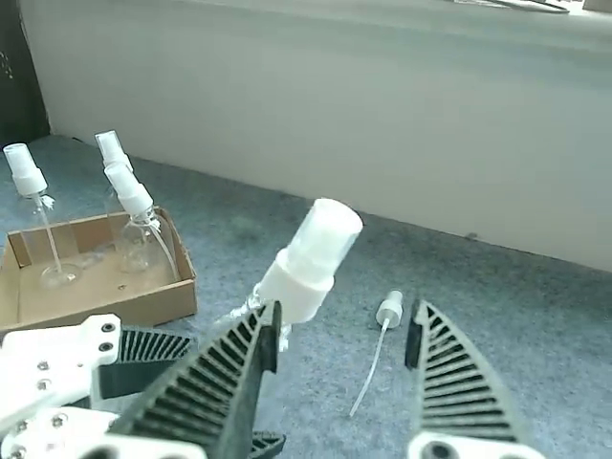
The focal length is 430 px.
Query: Distance from camera: which is greater, the spot at pixel x=86, y=229 or the spot at pixel x=123, y=203?
Result: The spot at pixel x=86, y=229.
Query: Kindly provide the distance between the spot at pixel x=518, y=361 and the spot at pixel x=94, y=395. Report lengths in cm.
Result: 35.0 cm.
Query: Work out how far the spot at pixel x=518, y=361 is from the camera's viewpoint. Report lengths in cm.
Result: 38.7 cm.
Query: What's the distance from my viewpoint to the spot at pixel x=318, y=47, in cm?
Result: 50.9 cm.
Query: Give the depth of the spot at pixel x=328, y=436 relative to the camera. Report lengths in cm.
Result: 31.8 cm.
Query: checking depth order, the spot at pixel x=94, y=395 or the spot at pixel x=535, y=90 nearer the camera?
Result: The spot at pixel x=94, y=395.
Query: What's the spatial distance between the spot at pixel x=328, y=436 and the spot at pixel x=318, y=47, in cm?
Result: 41.3 cm.
